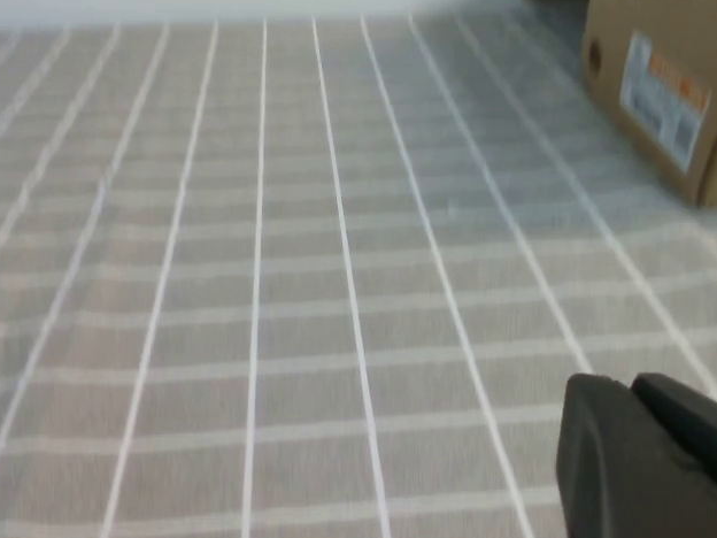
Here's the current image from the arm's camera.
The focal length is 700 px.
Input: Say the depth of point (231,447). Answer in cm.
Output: 27.1 centimeters.
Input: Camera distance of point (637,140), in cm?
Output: 46.5 centimeters.
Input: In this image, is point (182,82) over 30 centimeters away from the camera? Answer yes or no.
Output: Yes.
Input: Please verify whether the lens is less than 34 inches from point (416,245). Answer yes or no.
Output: Yes.
